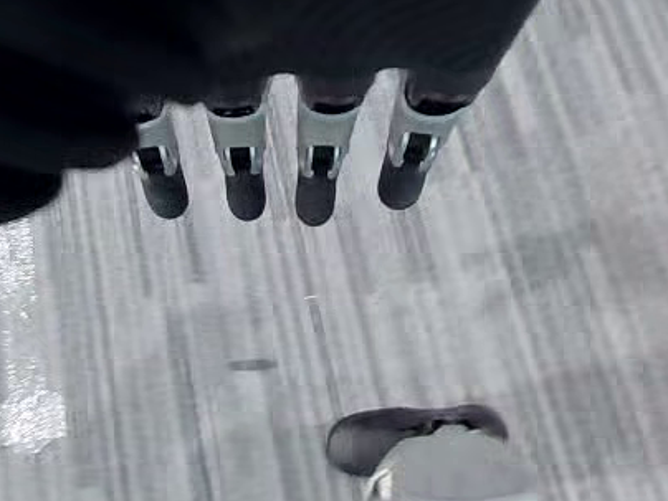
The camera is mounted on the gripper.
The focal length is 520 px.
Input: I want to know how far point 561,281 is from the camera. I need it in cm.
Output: 61.9 centimetres.
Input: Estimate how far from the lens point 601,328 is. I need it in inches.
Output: 24.1 inches.
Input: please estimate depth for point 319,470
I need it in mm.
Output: 572 millimetres.
